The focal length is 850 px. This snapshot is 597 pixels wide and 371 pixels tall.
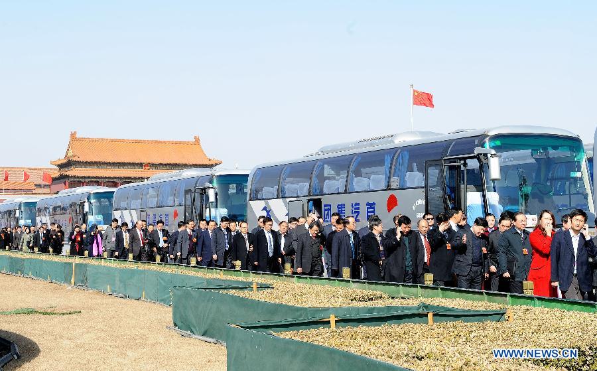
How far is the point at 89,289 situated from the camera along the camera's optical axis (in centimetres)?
2398

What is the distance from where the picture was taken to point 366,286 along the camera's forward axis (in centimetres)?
1328

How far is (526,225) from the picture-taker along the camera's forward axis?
15656 mm

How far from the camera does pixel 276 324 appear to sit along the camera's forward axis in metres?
8.02

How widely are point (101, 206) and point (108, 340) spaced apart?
33.0 m

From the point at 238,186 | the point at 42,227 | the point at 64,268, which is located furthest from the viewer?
the point at 42,227

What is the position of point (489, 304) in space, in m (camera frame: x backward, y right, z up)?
(-10.15, 2.27, -1.41)

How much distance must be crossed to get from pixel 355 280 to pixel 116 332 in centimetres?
445

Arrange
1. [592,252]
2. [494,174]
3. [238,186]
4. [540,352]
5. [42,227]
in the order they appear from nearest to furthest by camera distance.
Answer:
1. [540,352]
2. [592,252]
3. [494,174]
4. [238,186]
5. [42,227]

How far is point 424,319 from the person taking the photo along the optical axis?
8594 mm

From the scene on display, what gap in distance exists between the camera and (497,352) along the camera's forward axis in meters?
6.65

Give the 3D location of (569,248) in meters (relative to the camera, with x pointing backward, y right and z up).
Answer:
(-11.97, 3.80, -0.88)

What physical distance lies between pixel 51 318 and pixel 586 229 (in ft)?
34.7

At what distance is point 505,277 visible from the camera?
14.5m

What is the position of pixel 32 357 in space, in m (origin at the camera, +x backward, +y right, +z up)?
(-12.42, -3.87, -2.50)

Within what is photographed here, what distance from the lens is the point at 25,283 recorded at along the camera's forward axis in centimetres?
2792

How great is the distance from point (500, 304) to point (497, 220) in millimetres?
7265

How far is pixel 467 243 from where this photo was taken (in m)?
14.0

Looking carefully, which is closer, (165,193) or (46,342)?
(46,342)

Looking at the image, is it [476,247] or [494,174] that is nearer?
[476,247]

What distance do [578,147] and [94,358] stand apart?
452 inches

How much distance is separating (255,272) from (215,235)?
4588 millimetres

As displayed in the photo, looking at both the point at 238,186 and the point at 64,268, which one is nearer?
the point at 64,268
